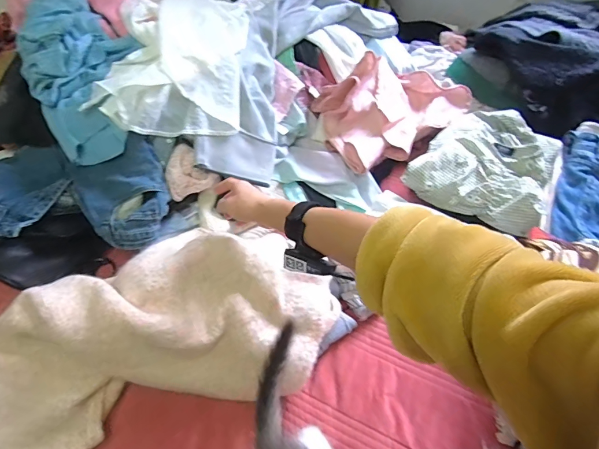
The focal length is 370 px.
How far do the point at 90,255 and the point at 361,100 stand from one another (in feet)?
2.101

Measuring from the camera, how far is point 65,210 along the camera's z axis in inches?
27.23

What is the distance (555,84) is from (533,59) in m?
0.075

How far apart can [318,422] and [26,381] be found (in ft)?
1.418

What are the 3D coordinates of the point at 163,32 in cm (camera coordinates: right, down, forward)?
(-24.2, -34.5, 65.9)

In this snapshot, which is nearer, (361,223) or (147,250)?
(361,223)

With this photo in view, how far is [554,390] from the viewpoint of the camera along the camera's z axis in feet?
0.804

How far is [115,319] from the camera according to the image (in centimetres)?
54.3

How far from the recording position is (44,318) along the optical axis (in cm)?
57.1

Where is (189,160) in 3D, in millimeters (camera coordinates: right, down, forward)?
(-203, -120, 696)

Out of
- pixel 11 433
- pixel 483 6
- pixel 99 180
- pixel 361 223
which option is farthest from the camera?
pixel 483 6

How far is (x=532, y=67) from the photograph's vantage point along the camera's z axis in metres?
0.822

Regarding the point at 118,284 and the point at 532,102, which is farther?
the point at 532,102

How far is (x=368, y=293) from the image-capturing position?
363mm

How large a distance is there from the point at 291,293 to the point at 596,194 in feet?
2.024

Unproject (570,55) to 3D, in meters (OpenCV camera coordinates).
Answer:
(0.607, -0.380, 0.801)

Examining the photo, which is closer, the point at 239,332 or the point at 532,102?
the point at 239,332

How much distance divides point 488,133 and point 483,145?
0.186ft

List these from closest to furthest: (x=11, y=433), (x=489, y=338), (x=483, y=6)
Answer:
(x=489, y=338) < (x=11, y=433) < (x=483, y=6)

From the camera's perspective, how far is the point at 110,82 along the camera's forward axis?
2.147 ft

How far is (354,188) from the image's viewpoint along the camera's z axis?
2.704ft

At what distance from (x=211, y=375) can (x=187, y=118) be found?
1.432ft

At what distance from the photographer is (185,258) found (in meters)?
0.620
